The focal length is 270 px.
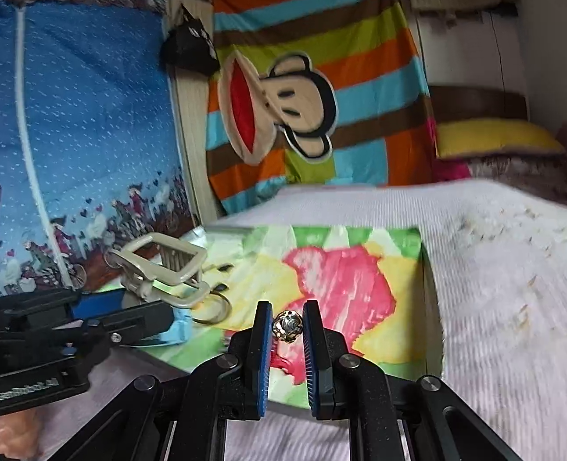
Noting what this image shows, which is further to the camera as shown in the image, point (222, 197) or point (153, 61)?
point (222, 197)

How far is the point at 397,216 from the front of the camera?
40.6 cm

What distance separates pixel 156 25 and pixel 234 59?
1.727 ft

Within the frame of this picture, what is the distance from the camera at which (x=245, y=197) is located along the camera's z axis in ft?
4.629

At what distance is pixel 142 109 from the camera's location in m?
0.961

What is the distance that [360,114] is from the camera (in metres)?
1.323

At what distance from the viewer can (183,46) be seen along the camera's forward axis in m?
0.968

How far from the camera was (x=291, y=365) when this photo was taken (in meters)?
0.212

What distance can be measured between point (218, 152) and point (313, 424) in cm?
144.8

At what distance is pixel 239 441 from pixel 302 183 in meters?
1.220

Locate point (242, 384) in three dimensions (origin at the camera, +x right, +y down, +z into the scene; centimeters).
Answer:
(-1.2, 4.6, 7.0)

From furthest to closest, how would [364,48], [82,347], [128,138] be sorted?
[364,48]
[128,138]
[82,347]

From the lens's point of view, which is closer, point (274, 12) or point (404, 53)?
point (404, 53)

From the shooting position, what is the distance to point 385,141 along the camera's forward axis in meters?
1.272

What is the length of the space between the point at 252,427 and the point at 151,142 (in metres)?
1.152

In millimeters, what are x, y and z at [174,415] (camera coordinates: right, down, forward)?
(-31, 52, 59)

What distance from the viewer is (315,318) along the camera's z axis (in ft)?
0.332

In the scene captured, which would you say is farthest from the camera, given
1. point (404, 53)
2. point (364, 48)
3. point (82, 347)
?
point (364, 48)

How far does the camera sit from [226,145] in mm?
1409

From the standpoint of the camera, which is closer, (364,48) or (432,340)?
(432,340)

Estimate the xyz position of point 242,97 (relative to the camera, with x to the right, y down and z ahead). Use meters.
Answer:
(-0.230, -0.743, 1.368)

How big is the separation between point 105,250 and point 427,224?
989 mm

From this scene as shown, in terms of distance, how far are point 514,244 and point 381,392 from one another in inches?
13.19
